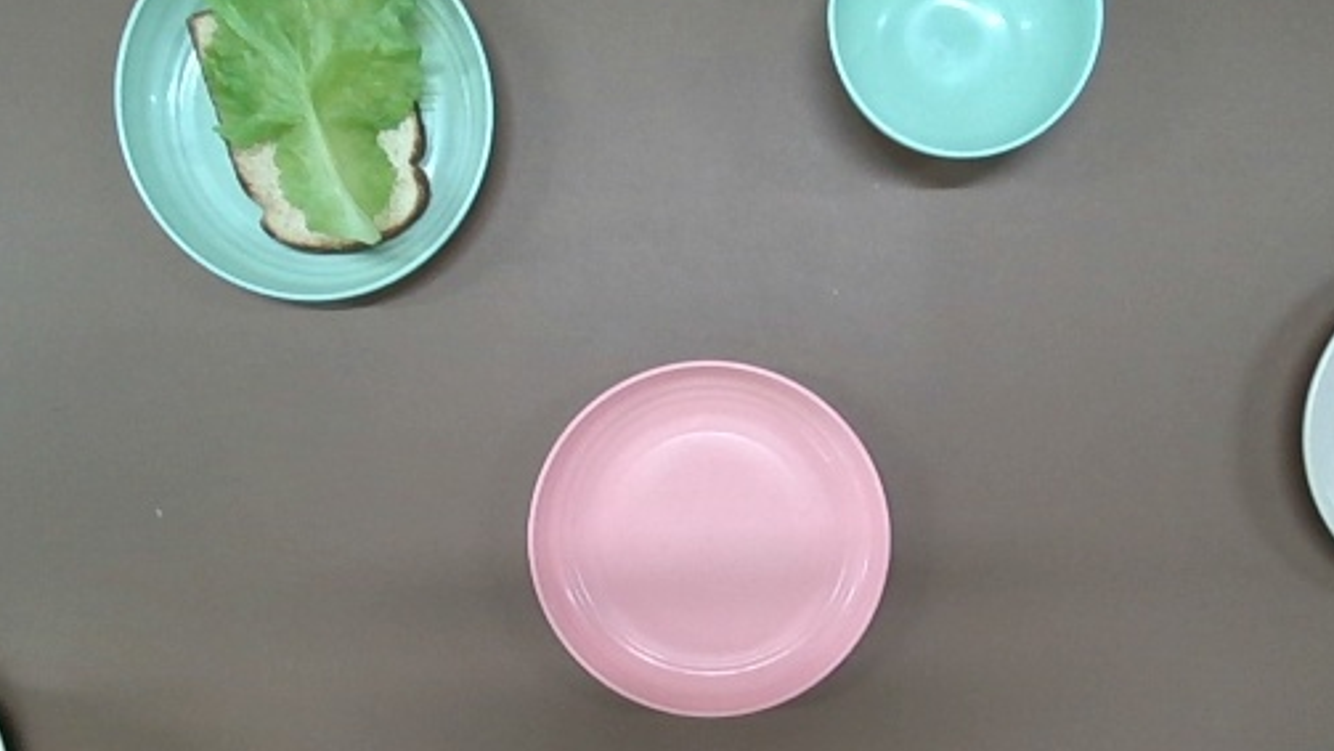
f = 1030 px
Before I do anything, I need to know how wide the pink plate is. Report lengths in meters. 0.194
